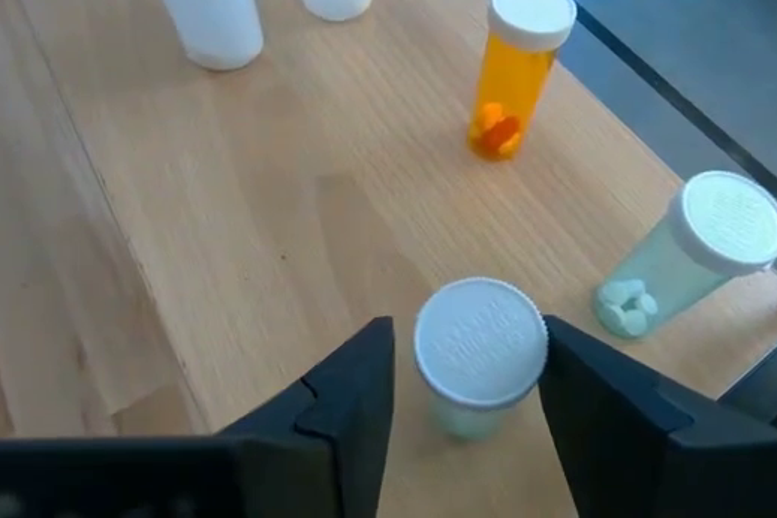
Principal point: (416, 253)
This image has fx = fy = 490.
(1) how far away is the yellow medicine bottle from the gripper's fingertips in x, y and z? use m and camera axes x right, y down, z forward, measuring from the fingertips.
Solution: 0.021, -0.093, 0.037
